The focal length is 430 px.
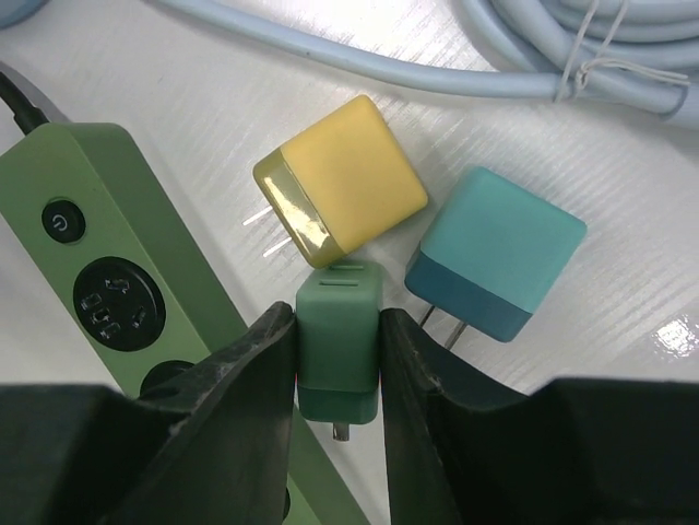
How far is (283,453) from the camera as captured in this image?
11.7 cm

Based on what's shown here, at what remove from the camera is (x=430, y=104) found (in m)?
0.147

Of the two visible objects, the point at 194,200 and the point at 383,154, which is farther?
the point at 194,200

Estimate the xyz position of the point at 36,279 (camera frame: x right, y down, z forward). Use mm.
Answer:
(-143, 9, 195)

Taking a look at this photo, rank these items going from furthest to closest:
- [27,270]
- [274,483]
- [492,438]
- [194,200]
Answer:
[27,270], [194,200], [274,483], [492,438]

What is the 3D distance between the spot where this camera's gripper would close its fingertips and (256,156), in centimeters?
6.7

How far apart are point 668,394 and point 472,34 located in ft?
0.444

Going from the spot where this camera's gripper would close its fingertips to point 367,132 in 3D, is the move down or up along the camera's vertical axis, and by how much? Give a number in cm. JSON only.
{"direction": "up", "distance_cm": 5.6}

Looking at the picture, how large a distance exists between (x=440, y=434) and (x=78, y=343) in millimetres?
199

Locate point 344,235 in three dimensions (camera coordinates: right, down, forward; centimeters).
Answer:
(-0.1, -0.7, 13.7)

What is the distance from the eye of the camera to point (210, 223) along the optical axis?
17.3 centimetres

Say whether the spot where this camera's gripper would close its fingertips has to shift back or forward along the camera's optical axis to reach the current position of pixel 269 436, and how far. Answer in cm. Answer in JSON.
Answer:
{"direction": "back", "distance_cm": 5.4}

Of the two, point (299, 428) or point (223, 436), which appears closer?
point (223, 436)

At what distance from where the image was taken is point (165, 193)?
0.172 metres

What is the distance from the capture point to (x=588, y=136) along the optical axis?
14.2 cm

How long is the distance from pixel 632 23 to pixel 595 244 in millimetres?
74

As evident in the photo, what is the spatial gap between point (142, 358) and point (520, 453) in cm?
15.4

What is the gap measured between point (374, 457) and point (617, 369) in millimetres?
106

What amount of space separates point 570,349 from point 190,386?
0.472 ft

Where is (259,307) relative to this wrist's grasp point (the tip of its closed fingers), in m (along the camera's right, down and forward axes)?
(-0.034, 0.002, 0.031)

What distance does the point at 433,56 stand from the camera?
14.2 cm

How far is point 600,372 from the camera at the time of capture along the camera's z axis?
0.164m

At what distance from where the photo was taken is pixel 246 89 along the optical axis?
156mm

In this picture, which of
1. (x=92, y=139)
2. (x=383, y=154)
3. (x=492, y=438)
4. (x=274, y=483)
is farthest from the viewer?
(x=92, y=139)

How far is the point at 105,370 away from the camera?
0.667ft

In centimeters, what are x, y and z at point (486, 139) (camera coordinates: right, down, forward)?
(4.8, -4.1, 14.8)

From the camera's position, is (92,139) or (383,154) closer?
(383,154)
